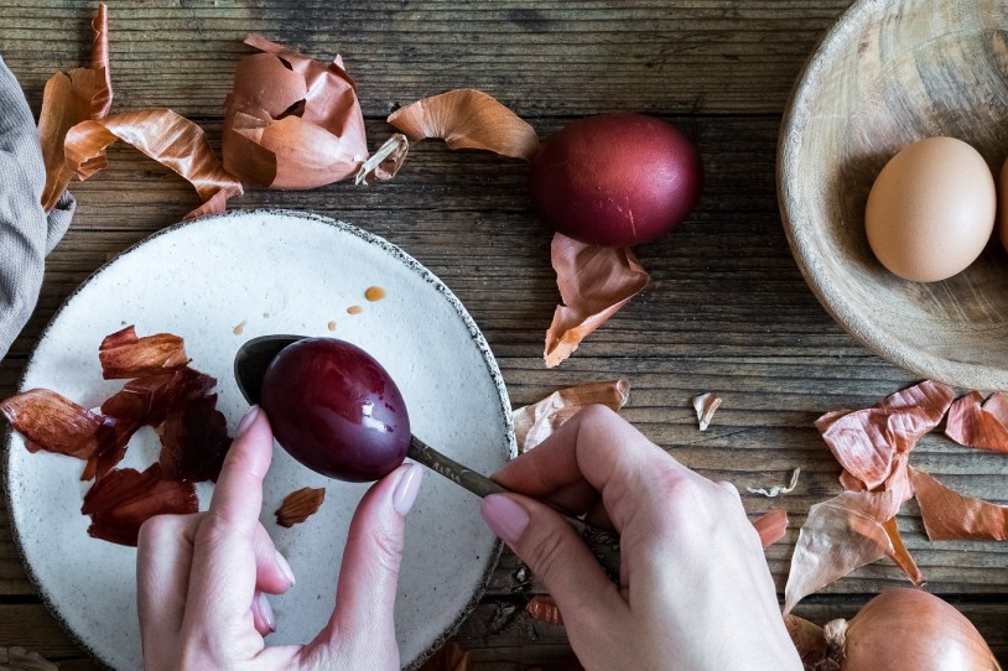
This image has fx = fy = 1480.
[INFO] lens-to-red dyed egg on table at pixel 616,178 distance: 49 cm.
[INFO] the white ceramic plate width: 17 cm.
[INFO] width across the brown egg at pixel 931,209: 4 cm.
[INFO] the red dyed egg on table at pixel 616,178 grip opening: 4 cm.
